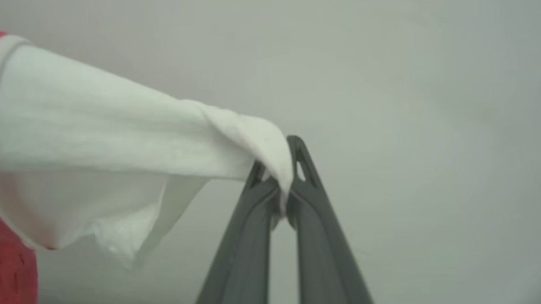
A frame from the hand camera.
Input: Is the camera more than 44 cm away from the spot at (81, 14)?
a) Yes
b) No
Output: b
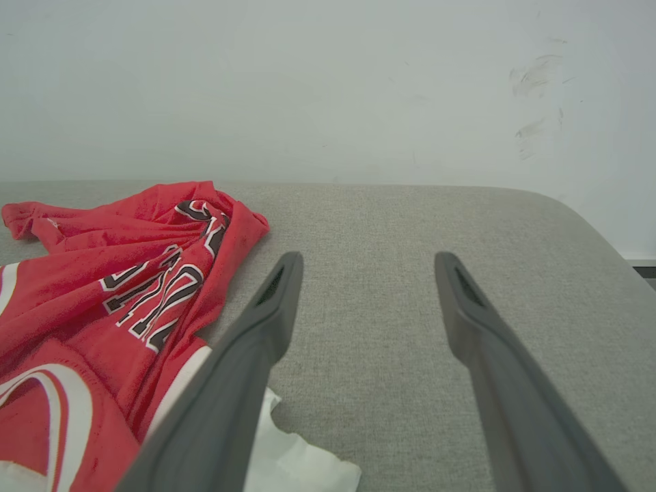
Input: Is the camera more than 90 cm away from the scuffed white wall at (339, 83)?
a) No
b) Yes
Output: a
